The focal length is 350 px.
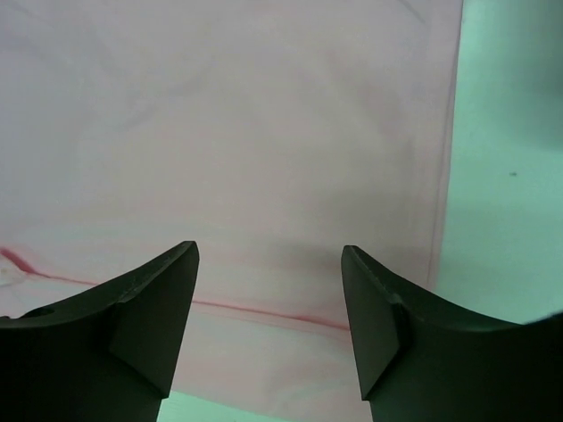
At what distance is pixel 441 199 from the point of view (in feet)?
0.777

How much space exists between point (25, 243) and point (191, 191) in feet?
0.673

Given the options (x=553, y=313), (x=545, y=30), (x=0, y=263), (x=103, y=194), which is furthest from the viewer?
(x=0, y=263)

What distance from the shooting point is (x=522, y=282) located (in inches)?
9.23

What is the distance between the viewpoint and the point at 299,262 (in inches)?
10.85

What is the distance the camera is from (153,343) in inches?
3.98

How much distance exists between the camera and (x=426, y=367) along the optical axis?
6.5cm

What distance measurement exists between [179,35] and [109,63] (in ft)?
0.223

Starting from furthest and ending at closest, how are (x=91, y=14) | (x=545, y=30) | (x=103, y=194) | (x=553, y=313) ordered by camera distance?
(x=103, y=194) > (x=91, y=14) > (x=553, y=313) > (x=545, y=30)

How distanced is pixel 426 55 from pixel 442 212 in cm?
10.3

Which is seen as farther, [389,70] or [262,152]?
[262,152]

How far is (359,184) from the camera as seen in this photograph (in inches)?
9.82

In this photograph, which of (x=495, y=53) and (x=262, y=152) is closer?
(x=495, y=53)

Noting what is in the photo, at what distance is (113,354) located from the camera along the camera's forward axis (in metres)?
0.077

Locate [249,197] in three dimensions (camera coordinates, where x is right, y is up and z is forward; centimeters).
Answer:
(-2.5, 1.0, 27.5)

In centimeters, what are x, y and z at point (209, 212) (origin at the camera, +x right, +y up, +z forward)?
(-5.9, -0.2, 28.7)

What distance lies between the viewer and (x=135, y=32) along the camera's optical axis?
0.270m

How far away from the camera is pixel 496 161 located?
0.223 m

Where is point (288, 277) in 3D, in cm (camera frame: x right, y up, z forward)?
(0.6, -5.3, 28.1)

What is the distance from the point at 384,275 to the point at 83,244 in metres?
0.317

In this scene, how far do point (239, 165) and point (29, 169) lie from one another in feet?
0.707

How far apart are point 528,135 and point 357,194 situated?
0.111 meters
